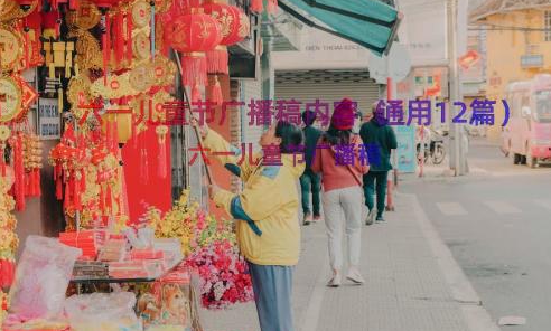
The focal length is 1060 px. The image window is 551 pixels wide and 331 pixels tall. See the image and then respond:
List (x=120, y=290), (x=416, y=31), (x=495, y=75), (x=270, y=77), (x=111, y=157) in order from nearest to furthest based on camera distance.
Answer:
(x=120, y=290), (x=111, y=157), (x=270, y=77), (x=416, y=31), (x=495, y=75)

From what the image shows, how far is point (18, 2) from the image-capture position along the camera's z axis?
7.47 meters

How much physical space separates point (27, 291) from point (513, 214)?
15.4m

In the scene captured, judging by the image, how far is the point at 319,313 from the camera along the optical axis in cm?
1038

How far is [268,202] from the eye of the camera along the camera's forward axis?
23.6 feet

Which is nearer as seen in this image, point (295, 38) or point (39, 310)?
point (39, 310)

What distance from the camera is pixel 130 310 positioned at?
6.29 m

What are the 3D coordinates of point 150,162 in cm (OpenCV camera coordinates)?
(-136, -3, 1150)

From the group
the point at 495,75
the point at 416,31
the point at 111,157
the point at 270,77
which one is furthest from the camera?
the point at 495,75

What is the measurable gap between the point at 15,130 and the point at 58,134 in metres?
0.98

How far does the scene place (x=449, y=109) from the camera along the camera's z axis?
109 ft

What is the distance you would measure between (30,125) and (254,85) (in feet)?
53.3

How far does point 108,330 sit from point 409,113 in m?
13.1

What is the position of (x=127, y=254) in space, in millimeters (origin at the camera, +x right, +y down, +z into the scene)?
(-999, 600, 7116)

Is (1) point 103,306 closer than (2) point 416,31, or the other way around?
(1) point 103,306

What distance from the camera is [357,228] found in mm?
11988

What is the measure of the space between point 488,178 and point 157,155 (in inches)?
891

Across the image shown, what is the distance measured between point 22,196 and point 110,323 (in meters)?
2.13

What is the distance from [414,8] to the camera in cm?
4140

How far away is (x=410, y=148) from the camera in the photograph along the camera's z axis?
107 feet

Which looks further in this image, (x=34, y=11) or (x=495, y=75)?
(x=495, y=75)

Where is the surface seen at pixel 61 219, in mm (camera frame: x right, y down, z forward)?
(-1765, 447, 8688)

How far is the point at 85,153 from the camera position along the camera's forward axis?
850cm
